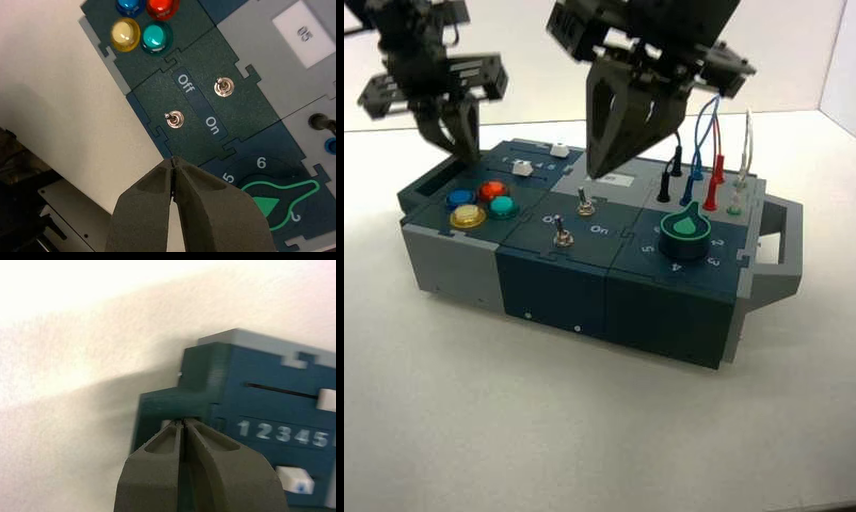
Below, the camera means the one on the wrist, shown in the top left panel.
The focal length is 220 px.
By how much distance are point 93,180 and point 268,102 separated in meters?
0.275

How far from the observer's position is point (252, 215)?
73 millimetres

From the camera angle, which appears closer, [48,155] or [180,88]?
[180,88]

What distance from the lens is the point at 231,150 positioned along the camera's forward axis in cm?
20.7

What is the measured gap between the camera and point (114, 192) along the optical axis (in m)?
0.338

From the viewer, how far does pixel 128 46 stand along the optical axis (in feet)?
0.736

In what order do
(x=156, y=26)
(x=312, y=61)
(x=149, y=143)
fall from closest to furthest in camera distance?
1. (x=312, y=61)
2. (x=156, y=26)
3. (x=149, y=143)

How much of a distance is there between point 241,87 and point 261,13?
63 mm

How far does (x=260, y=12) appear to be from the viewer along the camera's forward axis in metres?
0.190

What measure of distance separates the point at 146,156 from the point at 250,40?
0.648 ft

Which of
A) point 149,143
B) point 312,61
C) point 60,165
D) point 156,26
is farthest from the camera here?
point 60,165

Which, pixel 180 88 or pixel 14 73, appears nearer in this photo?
pixel 180 88

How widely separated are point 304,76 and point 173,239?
26.0 centimetres

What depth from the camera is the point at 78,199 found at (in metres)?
0.529

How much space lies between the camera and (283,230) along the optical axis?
0.201 m

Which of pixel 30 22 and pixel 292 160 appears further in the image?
pixel 30 22

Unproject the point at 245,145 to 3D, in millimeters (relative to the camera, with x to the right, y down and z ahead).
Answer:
(69, 18, 204)

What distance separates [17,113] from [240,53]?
0.374 m

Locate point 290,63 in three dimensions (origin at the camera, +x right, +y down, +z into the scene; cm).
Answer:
(10.1, -5.2, 18.7)

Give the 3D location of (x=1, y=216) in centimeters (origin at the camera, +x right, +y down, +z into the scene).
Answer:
(-25.5, 14.0, 32.9)

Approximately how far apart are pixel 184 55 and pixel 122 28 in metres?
0.068

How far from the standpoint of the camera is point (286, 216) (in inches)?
7.17

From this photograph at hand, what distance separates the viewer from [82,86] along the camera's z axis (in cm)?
33.3
